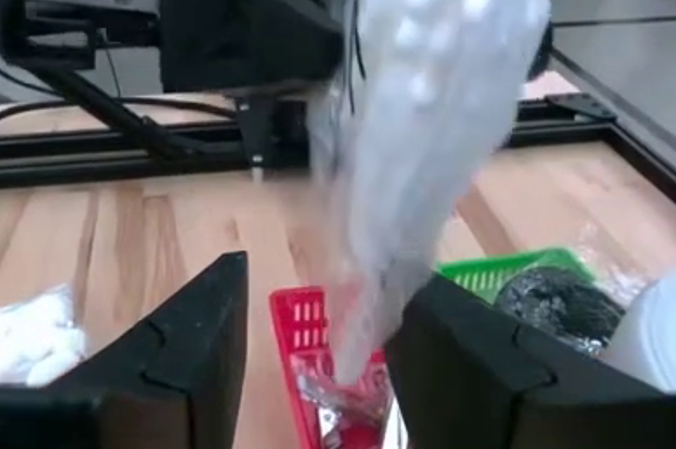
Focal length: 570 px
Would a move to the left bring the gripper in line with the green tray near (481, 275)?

No.

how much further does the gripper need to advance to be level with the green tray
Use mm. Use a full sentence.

The forward offset of the green tray from the gripper's fingertips along the gripper's axis is 277 mm.

